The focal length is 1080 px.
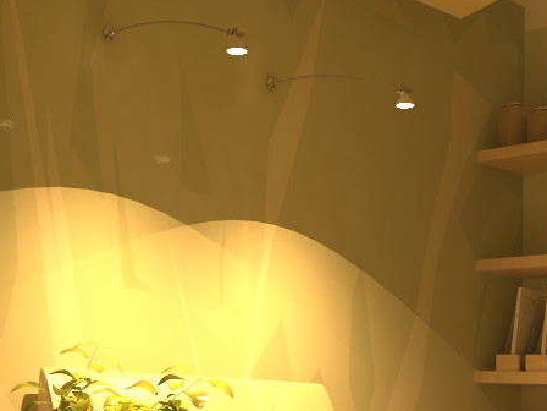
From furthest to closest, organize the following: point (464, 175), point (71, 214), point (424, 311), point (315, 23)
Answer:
point (464, 175)
point (424, 311)
point (315, 23)
point (71, 214)

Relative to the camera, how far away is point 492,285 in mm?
4084

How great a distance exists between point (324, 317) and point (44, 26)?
128 centimetres

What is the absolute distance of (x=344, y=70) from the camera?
360cm

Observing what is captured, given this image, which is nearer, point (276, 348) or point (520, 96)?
point (276, 348)

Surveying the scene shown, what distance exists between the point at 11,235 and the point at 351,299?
1278 mm

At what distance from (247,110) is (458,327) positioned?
3.97 feet

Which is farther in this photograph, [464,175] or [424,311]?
[464,175]

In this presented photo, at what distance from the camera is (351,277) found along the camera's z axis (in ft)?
11.6

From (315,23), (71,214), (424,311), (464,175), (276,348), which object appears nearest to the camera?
(71,214)

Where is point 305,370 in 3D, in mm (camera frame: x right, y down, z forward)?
(99, 504, 3332)

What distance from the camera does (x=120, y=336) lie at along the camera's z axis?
2.84 m

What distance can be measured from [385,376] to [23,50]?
1.64 meters

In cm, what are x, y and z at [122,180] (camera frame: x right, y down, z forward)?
(-40, -7, 290)

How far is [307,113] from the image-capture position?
3.45 meters

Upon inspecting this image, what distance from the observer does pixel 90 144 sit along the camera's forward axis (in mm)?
2834

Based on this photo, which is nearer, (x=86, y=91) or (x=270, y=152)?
(x=86, y=91)

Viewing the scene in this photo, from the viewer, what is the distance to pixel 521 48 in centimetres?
437

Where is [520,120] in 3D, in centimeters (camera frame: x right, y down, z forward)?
(88, -30, 407)

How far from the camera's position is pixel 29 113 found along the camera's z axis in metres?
2.71

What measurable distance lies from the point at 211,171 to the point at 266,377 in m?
0.63

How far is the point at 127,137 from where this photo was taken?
2925mm

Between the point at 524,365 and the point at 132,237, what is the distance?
5.50 feet
